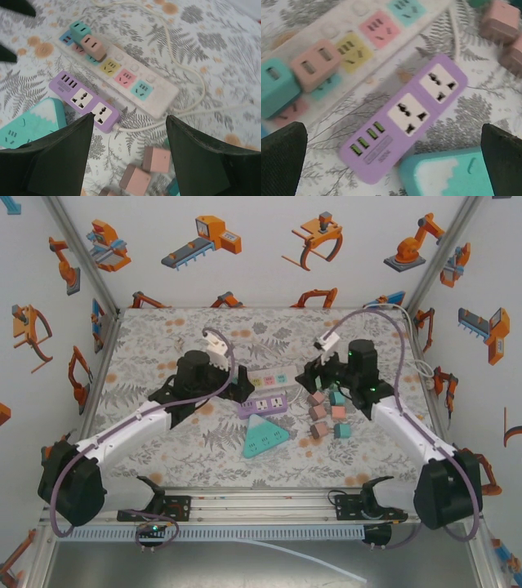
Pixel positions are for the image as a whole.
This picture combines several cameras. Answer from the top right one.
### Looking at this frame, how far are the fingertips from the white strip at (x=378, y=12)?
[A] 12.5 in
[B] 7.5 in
[B] 7.5 in

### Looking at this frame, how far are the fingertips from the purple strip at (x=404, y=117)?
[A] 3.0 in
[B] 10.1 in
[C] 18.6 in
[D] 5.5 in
[D] 5.5 in

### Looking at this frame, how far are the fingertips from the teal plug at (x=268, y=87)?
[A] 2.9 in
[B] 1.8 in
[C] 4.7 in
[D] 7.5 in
[C] 4.7 in

